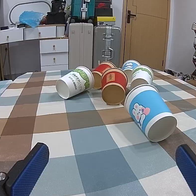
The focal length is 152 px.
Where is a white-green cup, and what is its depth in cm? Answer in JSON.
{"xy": [74, 85], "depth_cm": 36.2}
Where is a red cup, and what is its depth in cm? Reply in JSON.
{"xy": [114, 88], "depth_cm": 33.4}
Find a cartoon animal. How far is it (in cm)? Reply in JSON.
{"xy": [138, 113], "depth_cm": 24.3}
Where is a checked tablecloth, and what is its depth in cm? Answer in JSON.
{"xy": [91, 157], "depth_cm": 19.8}
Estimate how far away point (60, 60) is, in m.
1.715
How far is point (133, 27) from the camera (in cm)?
233.5
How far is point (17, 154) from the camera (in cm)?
18.1
